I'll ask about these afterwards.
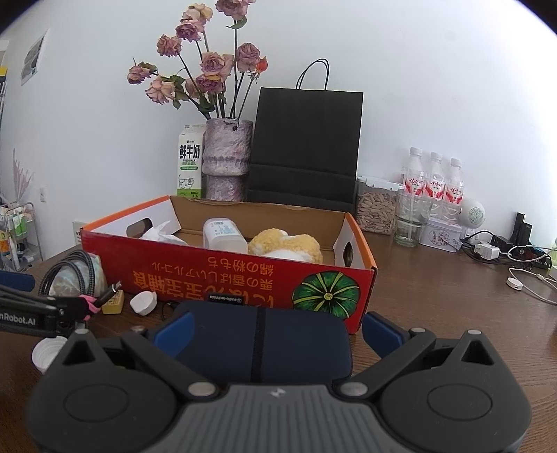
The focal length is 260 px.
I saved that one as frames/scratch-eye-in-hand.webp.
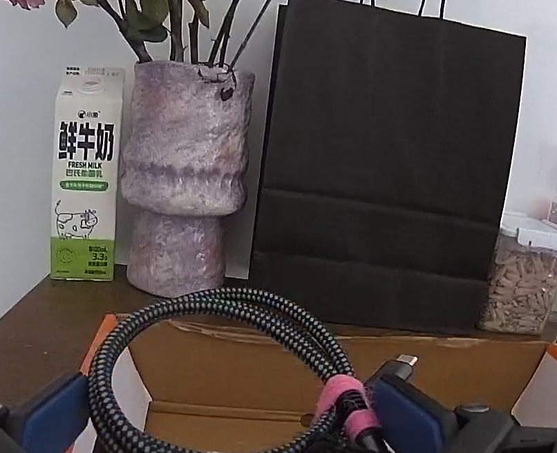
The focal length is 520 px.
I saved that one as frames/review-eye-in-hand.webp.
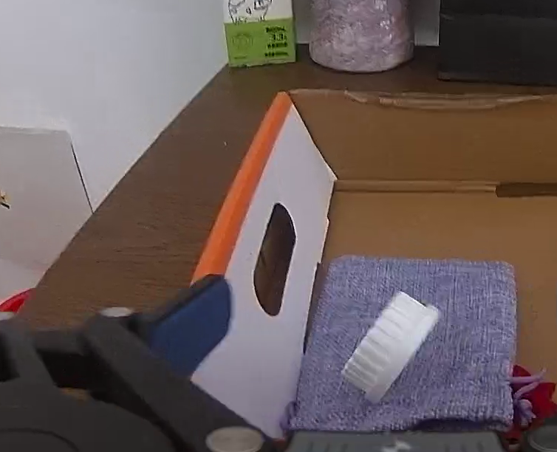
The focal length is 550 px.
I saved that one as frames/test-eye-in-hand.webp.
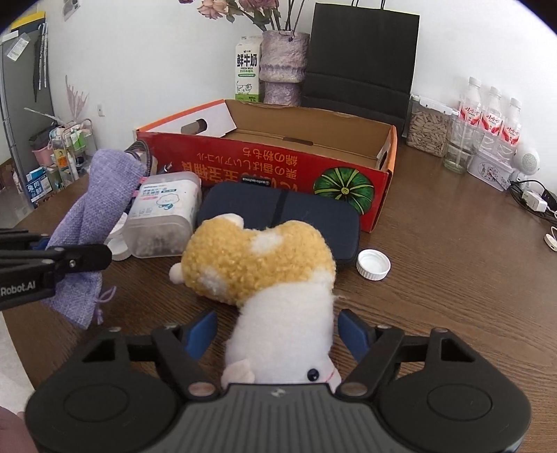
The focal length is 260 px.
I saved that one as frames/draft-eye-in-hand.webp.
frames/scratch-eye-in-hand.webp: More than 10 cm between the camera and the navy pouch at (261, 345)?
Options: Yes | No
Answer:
Yes
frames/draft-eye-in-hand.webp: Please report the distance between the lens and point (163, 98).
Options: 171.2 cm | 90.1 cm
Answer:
90.1 cm
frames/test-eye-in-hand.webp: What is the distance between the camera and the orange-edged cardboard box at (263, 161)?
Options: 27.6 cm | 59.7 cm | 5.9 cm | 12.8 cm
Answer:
27.6 cm
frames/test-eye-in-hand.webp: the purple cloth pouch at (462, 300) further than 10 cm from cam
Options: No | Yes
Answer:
Yes
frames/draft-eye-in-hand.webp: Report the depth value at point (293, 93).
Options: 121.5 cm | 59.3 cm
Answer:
59.3 cm
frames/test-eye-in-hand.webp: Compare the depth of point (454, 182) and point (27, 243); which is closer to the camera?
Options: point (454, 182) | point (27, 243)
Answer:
point (454, 182)
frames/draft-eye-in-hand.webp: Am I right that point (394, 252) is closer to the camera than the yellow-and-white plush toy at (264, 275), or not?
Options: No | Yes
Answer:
No
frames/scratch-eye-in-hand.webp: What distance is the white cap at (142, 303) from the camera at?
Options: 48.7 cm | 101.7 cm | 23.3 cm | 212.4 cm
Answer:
23.3 cm
